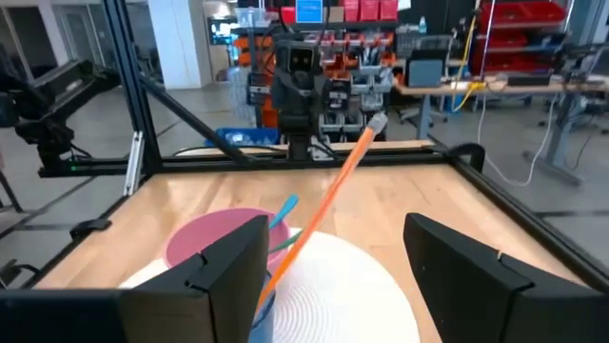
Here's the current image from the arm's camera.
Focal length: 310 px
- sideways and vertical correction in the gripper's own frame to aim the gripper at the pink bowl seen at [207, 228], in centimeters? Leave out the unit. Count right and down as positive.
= [-14.5, 16.3]
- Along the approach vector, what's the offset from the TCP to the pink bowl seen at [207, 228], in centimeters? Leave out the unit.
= 27.4
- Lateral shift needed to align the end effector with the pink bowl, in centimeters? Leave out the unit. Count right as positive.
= -14.5
